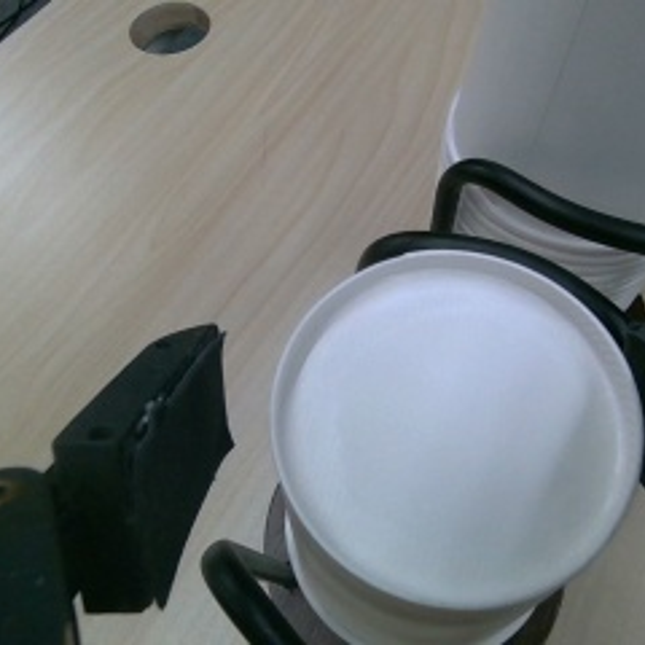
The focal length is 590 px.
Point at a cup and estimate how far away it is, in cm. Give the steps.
Position in the image: (458, 412)
Endpoints: (275, 446), (640, 446)
Size in pixels = 640 − 275 = 365 px
Actual size ≈ 4.9 cm
Depth = focal length × actual size / size in pixels = 590 × 4.9 / 365 = 7.9 cm
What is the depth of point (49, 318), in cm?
26.5
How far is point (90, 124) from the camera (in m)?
0.319
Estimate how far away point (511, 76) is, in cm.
12.6
